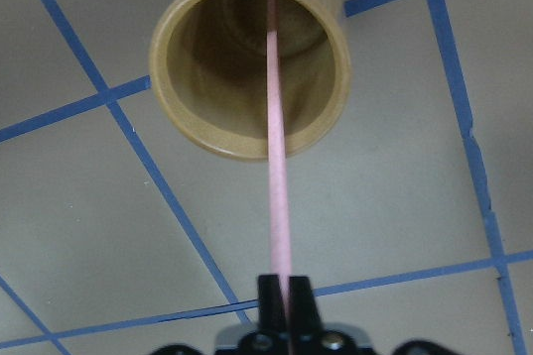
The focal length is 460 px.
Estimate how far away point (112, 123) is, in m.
0.360
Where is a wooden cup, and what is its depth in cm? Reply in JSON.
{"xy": [208, 59], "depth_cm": 24.8}
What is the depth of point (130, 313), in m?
0.475
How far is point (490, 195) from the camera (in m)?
0.336
